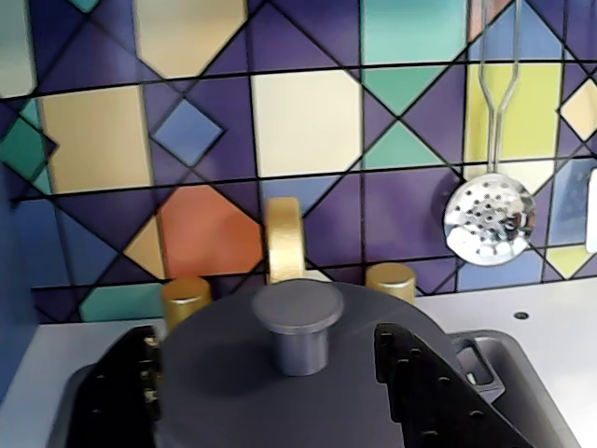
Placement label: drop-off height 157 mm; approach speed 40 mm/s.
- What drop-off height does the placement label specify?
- 157 mm
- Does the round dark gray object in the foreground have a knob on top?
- Yes, the round dark gray object has a knob on top.
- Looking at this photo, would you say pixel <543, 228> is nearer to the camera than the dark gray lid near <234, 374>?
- Nope.
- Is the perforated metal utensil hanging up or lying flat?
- The perforated metal utensil is hanging up.
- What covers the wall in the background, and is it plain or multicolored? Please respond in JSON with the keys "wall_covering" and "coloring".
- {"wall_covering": "tiles", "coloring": "multicolored"}
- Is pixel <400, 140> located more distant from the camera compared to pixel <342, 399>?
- Yep.
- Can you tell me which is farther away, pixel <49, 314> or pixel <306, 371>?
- Pixel <49, 314>.
